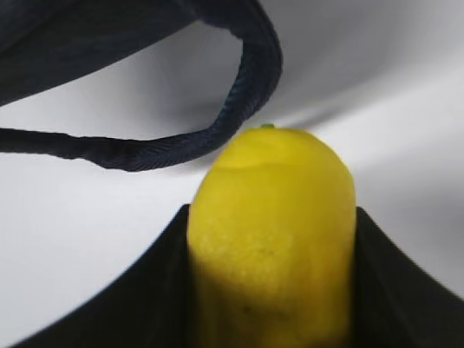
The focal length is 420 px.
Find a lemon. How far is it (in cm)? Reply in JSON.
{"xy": [271, 229], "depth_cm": 8.4}
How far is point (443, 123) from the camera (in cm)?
19.8
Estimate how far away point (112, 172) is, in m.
0.238
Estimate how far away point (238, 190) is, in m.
0.089
